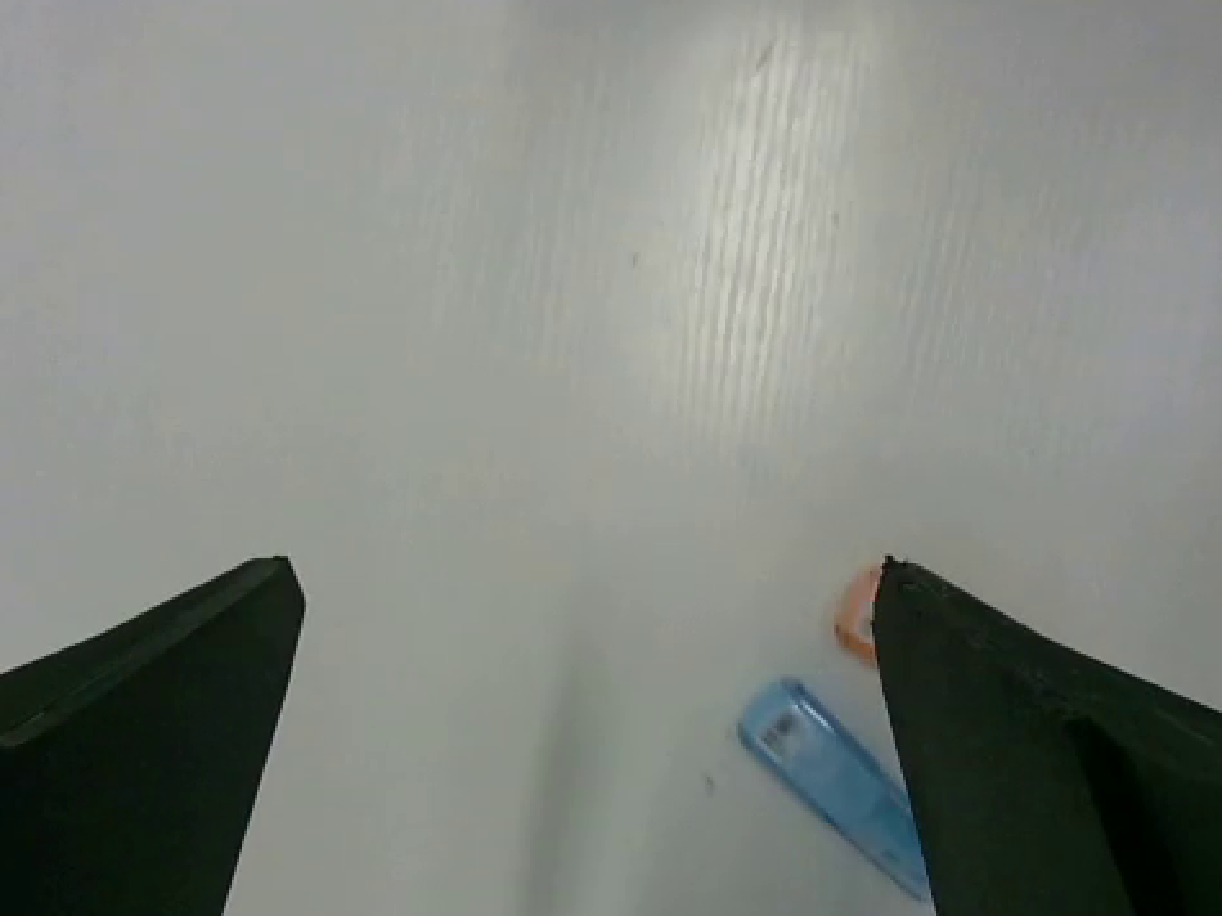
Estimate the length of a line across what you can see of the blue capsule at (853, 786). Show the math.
Physical span ≈ 2.6 cm
Edges: (821, 819), (879, 760)
Apparent span = √((879 − 821)² + (819 − 760)²) = 83 px
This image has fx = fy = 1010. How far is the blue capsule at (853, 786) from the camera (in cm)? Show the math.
Depth = focal length × physical span ÷ apparent span = 1010 × 2.6 ÷ 83 = 31.6 cm
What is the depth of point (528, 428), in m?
0.346
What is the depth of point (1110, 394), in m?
0.314
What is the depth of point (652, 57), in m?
0.338
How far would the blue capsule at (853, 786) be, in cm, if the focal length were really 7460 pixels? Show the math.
Depth = focal length × physical span ÷ apparent span = 7460 × 2.6 ÷ 83 = 233.7 cm
